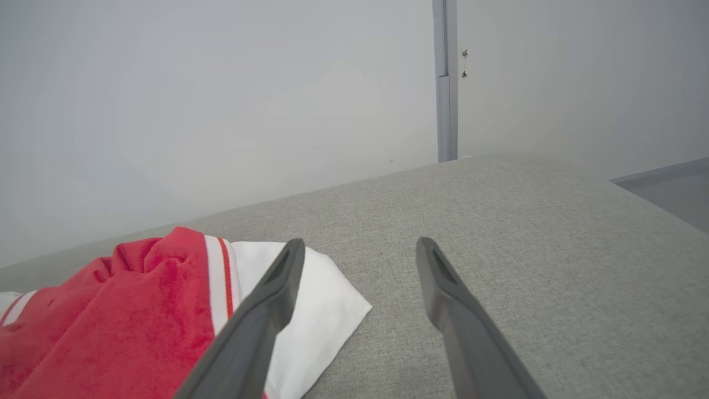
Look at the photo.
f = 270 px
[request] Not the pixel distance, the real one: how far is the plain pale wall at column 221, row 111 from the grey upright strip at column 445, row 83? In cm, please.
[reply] 42.4 cm.
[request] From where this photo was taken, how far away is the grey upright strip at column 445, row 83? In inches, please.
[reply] 21.5 in.
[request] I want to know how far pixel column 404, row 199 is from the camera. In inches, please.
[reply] 12.6 in.
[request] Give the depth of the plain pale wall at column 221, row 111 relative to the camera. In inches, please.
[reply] 18.3 in.
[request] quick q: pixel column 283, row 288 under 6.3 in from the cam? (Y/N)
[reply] Y.
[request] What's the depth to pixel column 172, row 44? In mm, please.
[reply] 413 mm.
